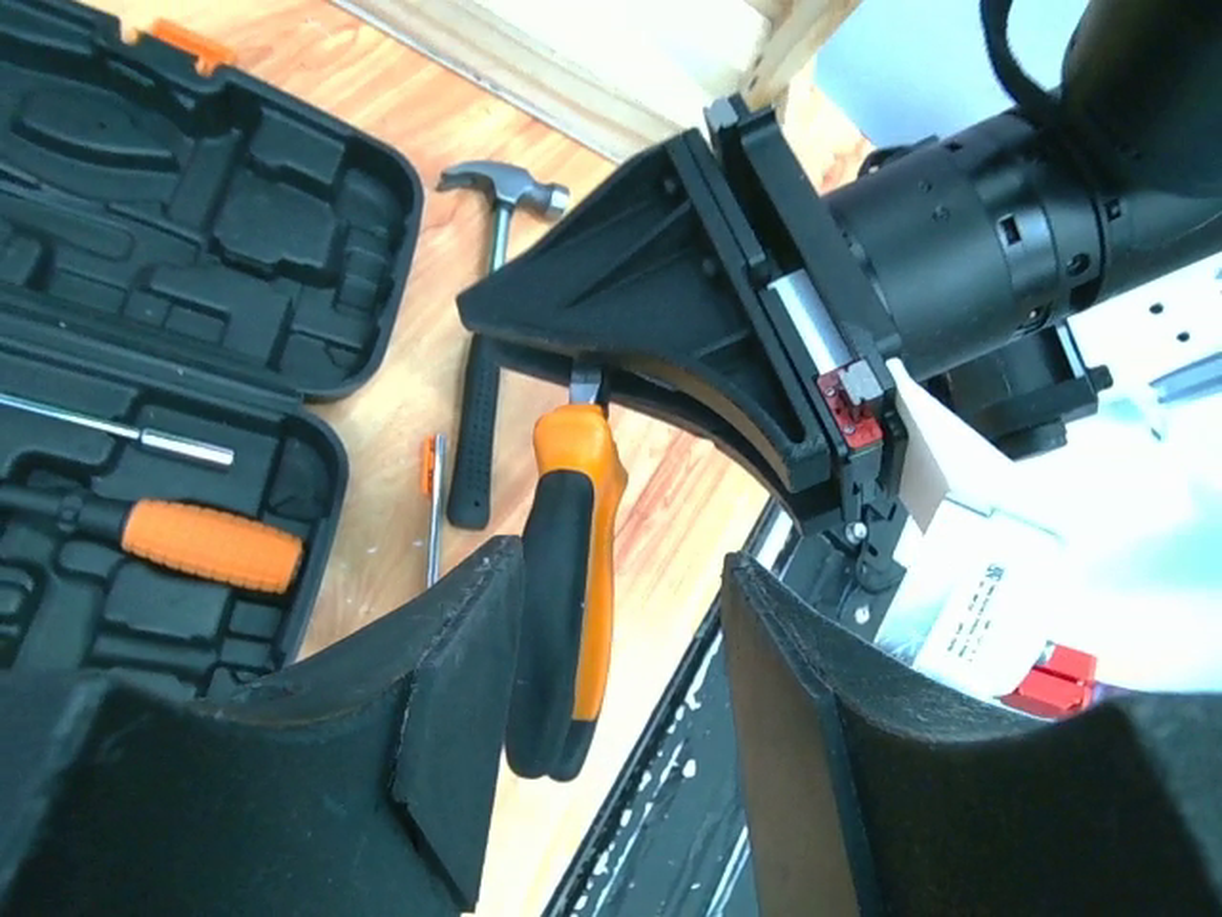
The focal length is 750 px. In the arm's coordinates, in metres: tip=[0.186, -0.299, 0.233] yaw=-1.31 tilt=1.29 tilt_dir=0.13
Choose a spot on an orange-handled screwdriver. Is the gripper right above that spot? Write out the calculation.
Orange-handled screwdriver: pixel (201, 543)
Spot straight below the gripper: (577, 580)
Offset right in the image: about -0.093 m
Offset up in the image: about 0.036 m
Image right, in the arm's axes = (cos(yaw), sin(yaw)) = (cos(-1.31), sin(-1.31)) = (0.258, -0.966)
Image up, in the arm's axes = (-sin(yaw), cos(yaw)) = (0.966, 0.258)
Move = offset right * image right + offset up * image up = -0.093 * (0.258, -0.966) + 0.036 * (0.966, 0.258) = (0.011, 0.099) m
New position = tip + move = (0.186, -0.299) + (0.011, 0.099) = (0.197, -0.200) m
Distance to move = sqrt(0.011^2 + 0.099^2) = 0.100 m
Lined up (within 0.02 m)? 0.100 >= 0.02, so no
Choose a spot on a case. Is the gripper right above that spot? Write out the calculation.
Case: pixel (210, 239)
Spot straight below the gripper: (577, 580)
Offset right in the image: about -0.119 m
Offset up in the image: about 0.174 m
Image right, in the arm's axes = (cos(yaw), sin(yaw)) = (cos(-1.31), sin(-1.31)) = (0.258, -0.966)
Image up, in the arm's axes = (-sin(yaw), cos(yaw)) = (0.966, 0.258)
Move = offset right * image right + offset up * image up = -0.119 * (0.258, -0.966) + 0.174 * (0.966, 0.258) = (0.137, 0.160) m
New position = tip + move = (0.186, -0.299) + (0.137, 0.160) = (0.323, -0.139) m
Distance to move = sqrt(0.137^2 + 0.160^2) = 0.211 m
Lined up (within 0.02 m)? 0.211 >= 0.02, so no
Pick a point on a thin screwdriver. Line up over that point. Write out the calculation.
Thin screwdriver: pixel (159, 440)
Spot straight below the gripper: (577, 580)
Offset right in the image: about -0.116 m
Offset up in the image: about 0.077 m
Image right, in the arm's axes = (cos(yaw), sin(yaw)) = (cos(-1.31), sin(-1.31)) = (0.258, -0.966)
Image up, in the arm's axes = (-sin(yaw), cos(yaw)) = (0.966, 0.258)
Move = offset right * image right + offset up * image up = -0.116 * (0.258, -0.966) + 0.077 * (0.966, 0.258) = (0.044, 0.132) m
New position = tip + move = (0.186, -0.299) + (0.044, 0.132) = (0.230, -0.167) m
Distance to move = sqrt(0.044^2 + 0.132^2) = 0.139 m
Lined up to begin with (within 0.02 m)? 0.139 >= 0.02, so no
